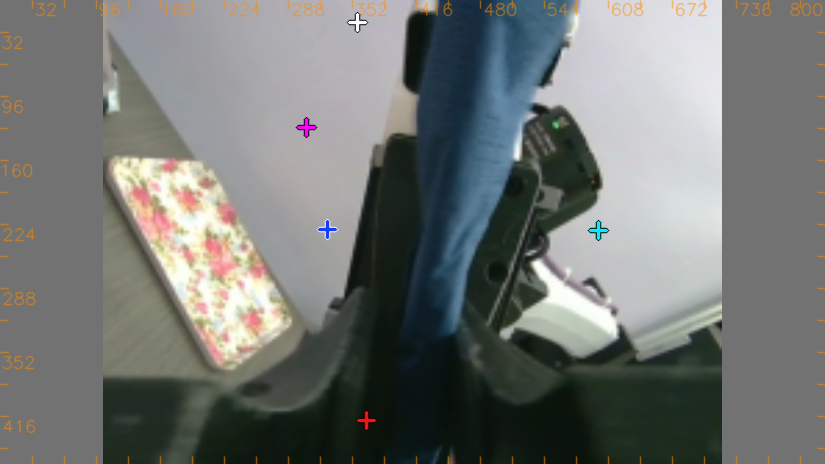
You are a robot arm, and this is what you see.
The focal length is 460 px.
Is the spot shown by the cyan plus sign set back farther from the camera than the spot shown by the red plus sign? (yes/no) Yes
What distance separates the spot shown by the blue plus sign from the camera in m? 0.830 meters
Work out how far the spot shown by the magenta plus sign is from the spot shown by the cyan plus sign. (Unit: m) 0.534 meters
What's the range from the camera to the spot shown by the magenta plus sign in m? 0.776 meters
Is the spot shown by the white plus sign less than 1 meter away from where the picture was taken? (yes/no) Yes
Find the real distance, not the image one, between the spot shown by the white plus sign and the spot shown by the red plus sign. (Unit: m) 0.731 meters
